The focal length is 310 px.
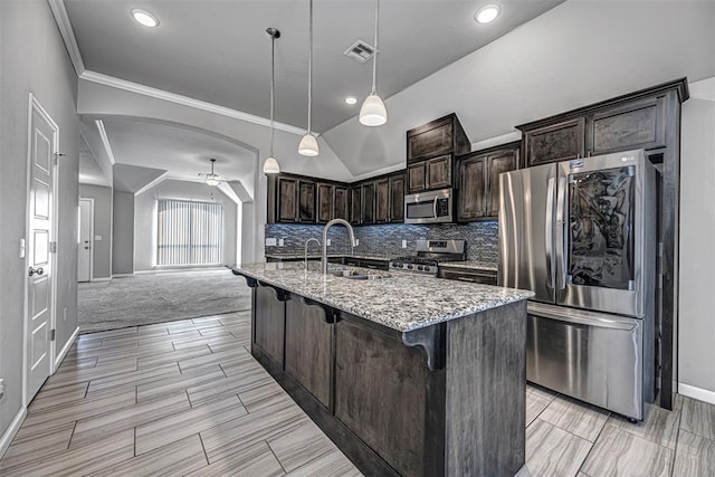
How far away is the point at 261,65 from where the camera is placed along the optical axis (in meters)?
3.36

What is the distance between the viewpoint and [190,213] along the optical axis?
11.0 metres

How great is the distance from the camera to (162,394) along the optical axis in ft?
7.93

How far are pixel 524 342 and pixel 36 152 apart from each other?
348 centimetres

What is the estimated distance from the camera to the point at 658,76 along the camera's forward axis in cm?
243

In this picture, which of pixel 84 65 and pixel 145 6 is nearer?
pixel 145 6

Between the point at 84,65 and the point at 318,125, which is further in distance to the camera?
the point at 318,125

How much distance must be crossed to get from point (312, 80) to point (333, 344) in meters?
3.15

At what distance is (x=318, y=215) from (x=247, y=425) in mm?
3841

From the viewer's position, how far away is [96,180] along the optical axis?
298 inches

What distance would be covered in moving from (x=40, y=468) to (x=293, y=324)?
1.49 metres

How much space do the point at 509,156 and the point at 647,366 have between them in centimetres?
228

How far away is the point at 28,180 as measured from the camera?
2.07 metres

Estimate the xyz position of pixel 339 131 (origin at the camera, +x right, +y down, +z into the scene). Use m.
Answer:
(-0.31, -1.82, 5.21)

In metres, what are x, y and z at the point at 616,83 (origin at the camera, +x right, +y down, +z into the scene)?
(2.19, -1.32, 2.61)

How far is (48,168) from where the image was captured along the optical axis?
8.34 ft

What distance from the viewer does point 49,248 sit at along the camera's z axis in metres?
2.59

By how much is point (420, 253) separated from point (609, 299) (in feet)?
9.09

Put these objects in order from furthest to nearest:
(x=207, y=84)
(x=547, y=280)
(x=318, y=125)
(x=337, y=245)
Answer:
(x=337, y=245) > (x=318, y=125) > (x=207, y=84) > (x=547, y=280)

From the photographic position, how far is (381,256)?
5.53 meters

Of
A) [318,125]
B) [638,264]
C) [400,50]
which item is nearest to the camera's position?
[638,264]

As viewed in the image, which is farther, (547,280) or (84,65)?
(84,65)

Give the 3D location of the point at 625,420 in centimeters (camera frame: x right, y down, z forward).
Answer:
(185, 126, 212)
